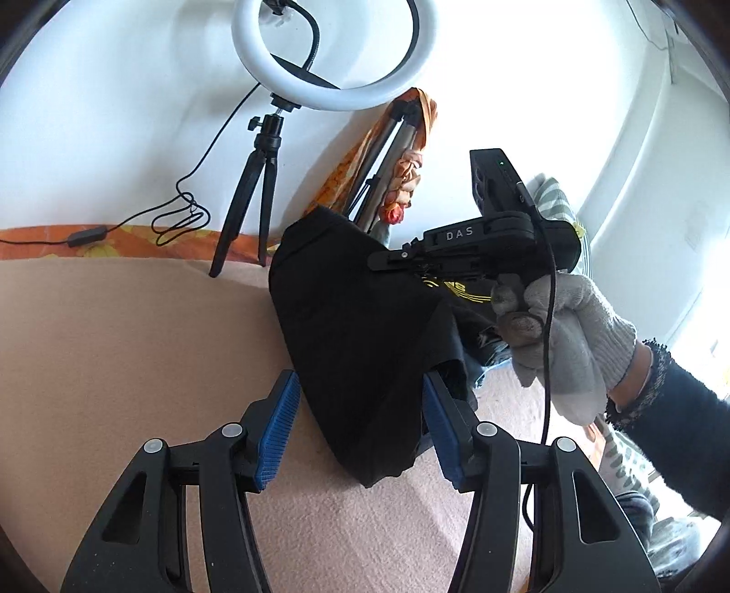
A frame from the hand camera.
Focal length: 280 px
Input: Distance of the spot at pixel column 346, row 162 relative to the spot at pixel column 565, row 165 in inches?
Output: 30.9
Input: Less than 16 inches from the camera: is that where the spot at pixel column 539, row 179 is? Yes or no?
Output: No.
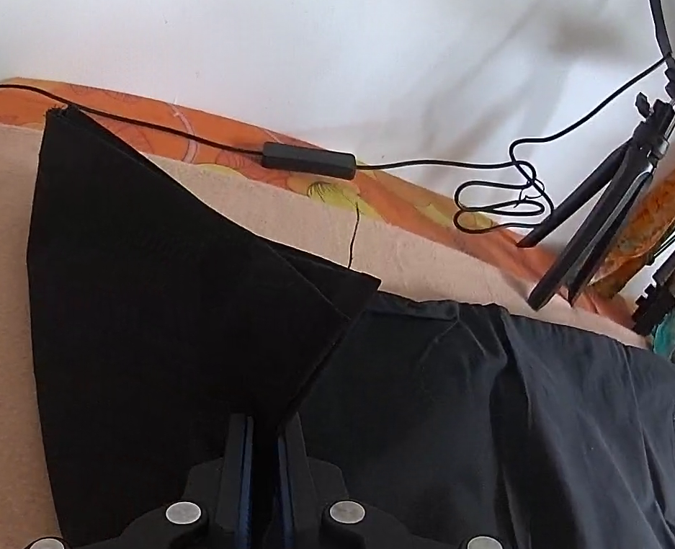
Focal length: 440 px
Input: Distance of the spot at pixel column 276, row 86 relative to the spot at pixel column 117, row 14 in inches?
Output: 5.8
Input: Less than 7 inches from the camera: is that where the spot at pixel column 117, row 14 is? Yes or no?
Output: No.
